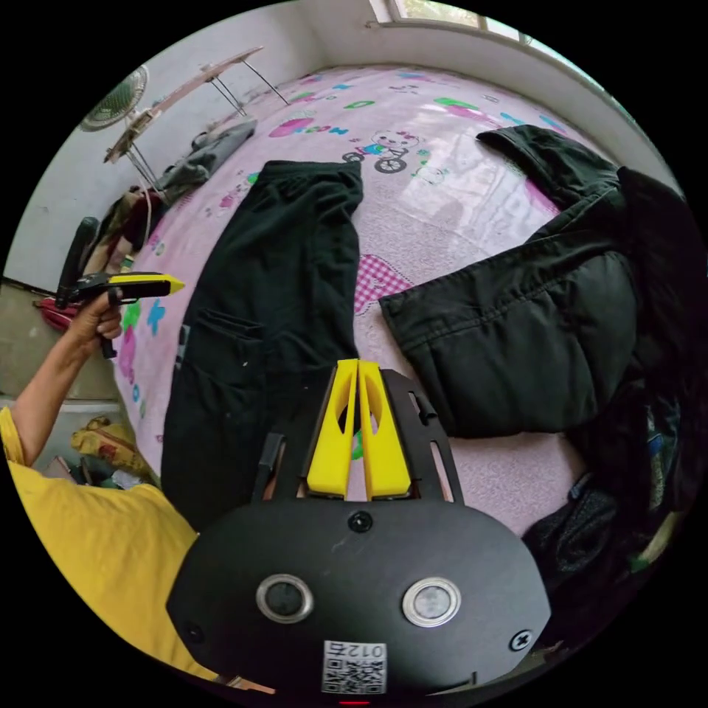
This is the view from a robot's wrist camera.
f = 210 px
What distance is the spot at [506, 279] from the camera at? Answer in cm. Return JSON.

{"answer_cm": 18.6}

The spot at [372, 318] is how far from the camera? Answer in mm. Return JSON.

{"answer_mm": 229}

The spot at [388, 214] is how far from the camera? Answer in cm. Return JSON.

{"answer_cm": 24.2}

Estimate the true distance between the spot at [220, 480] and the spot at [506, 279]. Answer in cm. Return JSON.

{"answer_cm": 44.7}

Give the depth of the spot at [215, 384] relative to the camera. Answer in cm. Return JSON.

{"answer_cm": 23.5}

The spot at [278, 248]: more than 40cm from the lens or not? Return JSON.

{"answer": false}

